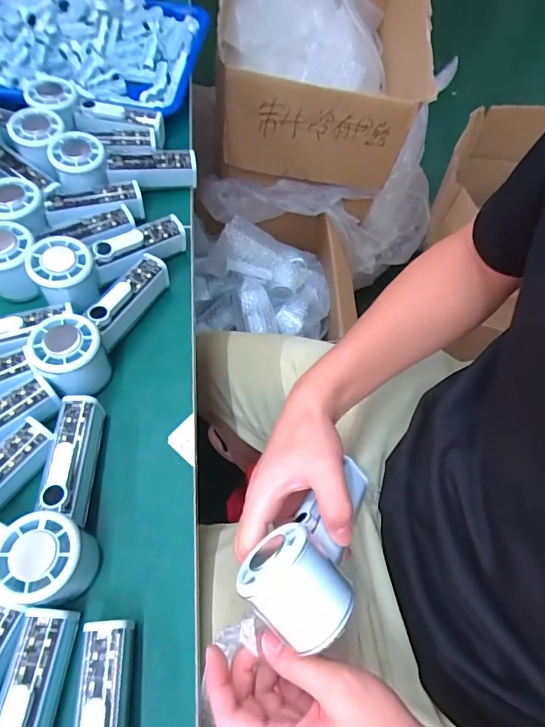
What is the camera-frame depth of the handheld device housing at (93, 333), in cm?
40.5
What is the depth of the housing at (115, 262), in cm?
43.4
